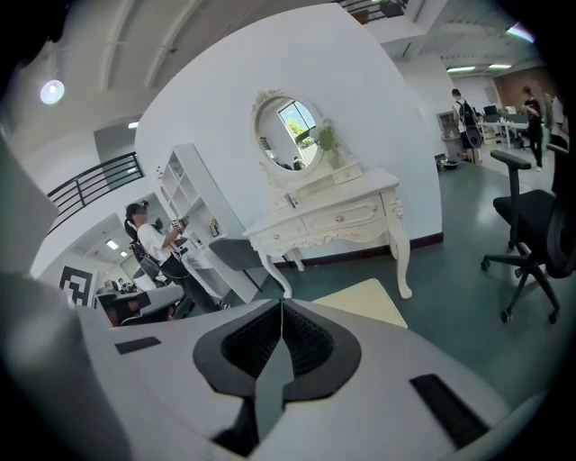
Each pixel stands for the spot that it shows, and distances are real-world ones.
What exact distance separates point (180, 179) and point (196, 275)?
123.9 cm

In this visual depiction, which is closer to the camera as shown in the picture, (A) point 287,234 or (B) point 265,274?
(A) point 287,234

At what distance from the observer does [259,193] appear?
4.150ft

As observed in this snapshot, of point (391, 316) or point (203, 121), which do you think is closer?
point (391, 316)

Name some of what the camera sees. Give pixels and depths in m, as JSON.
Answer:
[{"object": "table", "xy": [333, 216], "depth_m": 0.645}]

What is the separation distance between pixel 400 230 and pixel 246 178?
4.120 feet

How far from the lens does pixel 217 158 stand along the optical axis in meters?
1.247

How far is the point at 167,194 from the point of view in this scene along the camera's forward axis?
1.535 metres

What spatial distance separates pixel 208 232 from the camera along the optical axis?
191.4cm

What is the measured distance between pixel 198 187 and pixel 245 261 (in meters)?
0.924

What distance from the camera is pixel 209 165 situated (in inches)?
52.53

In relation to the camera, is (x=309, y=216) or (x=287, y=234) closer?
(x=309, y=216)

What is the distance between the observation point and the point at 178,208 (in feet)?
5.198

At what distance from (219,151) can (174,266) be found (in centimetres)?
124.4

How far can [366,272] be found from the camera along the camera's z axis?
1055mm

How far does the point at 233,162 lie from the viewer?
119.6 cm

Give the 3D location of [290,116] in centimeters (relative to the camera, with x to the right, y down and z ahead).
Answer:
(3.3, -81.4, 81.7)

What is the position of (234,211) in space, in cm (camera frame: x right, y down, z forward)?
(-60.4, -22.2, 154.8)
